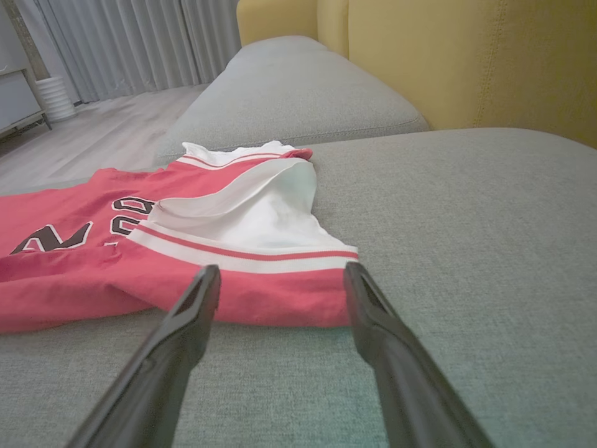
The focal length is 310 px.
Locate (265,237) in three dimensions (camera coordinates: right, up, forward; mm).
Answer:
(-21, -8, 189)

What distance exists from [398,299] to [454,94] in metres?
0.510

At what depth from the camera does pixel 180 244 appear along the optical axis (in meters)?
0.197

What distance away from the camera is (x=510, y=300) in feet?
0.568

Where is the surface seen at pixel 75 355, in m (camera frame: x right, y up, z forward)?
(-0.129, -0.076, 0.162)

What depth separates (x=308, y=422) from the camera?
13.2 centimetres

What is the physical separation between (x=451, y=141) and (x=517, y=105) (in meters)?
0.213

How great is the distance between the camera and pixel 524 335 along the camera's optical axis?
0.156 meters

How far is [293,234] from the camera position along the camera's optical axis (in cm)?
19.2

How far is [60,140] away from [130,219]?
8.450ft

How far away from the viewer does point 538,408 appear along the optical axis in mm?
129

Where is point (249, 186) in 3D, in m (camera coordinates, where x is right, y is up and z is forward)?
(-0.037, 0.027, 0.228)

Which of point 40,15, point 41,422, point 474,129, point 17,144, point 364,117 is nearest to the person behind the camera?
point 41,422

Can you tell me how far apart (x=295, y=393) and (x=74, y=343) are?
0.442 feet

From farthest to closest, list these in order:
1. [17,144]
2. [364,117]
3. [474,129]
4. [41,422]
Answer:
[17,144], [364,117], [474,129], [41,422]

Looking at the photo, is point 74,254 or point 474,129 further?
point 474,129

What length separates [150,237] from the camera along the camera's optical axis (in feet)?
0.676

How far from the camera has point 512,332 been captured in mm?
158

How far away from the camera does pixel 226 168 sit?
0.328m

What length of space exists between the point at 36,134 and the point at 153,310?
3.248 metres

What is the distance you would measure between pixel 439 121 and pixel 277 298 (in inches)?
22.62

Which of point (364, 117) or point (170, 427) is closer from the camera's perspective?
point (170, 427)

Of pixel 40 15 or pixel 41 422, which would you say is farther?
pixel 40 15
